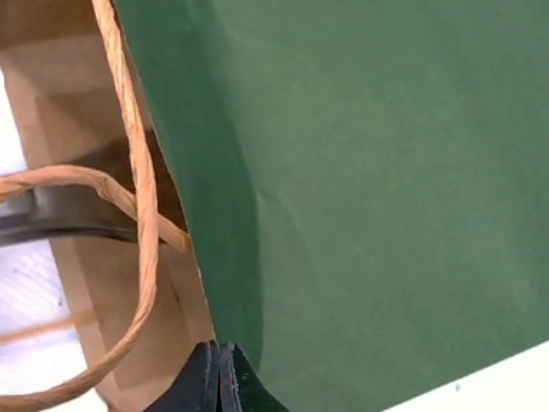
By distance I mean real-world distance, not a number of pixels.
The point at (503, 295) and the point at (442, 156) sit about 3.0 inches from each other.
Seen from the camera, the point at (442, 156) lies at a depth of 11.0 inches.
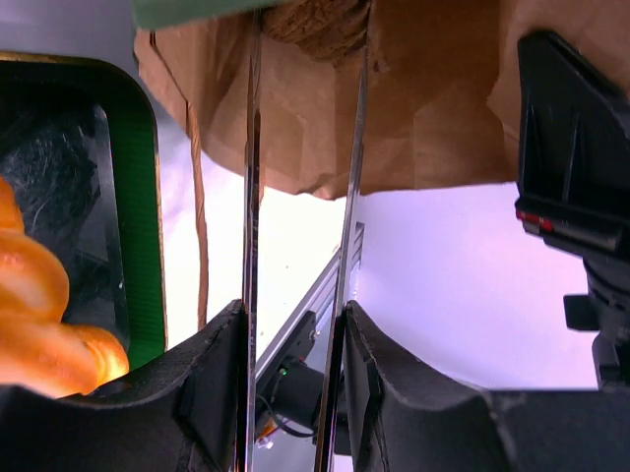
The point at (586, 94) and the point at (515, 344) sit about 23.0 inches from each other.
Seen from the camera, the point at (428, 211) lies at a depth of 23.2 inches.
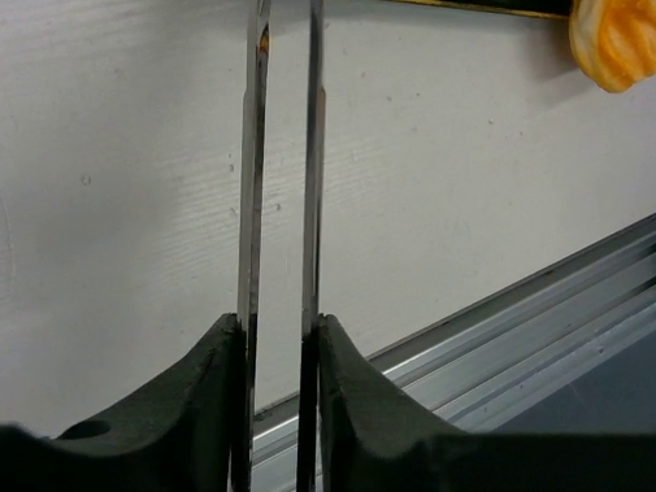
The point at (494, 268) and the point at (586, 101) sit about 5.2 inches from each other.
Seen from the camera, the point at (494, 268) lies at a depth of 13.5 inches.
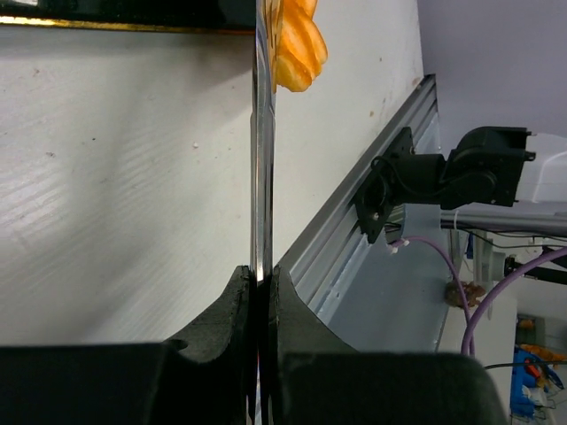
The point at (432, 121) and the point at (69, 19) sit about 24.4 inches from each other.
Seen from the camera, the point at (184, 83) lies at a depth of 7.5 inches.
